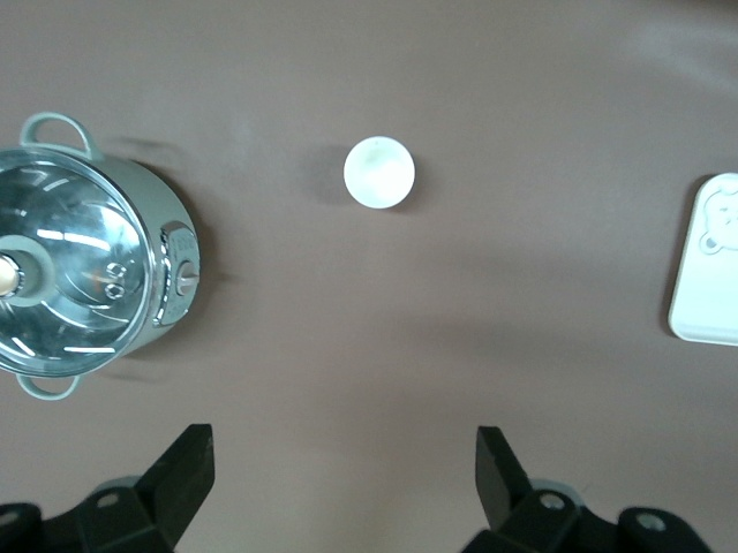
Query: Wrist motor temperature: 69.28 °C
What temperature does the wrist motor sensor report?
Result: 69.28 °C
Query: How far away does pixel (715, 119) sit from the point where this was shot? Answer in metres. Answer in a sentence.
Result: Its depth is about 0.560 metres.
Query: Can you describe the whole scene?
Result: A pale electric cooking pot with a clear lid sits at the left of a plain grey-brown surface, with a small round white object near the upper middle. A white board-like item with a bear design is partly in view at the right. Two black gripper parts reach in from the bottom edge.
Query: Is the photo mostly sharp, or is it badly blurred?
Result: It is mostly sharp, with soft shadows and some bright reflections.
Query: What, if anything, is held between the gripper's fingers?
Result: Nothing
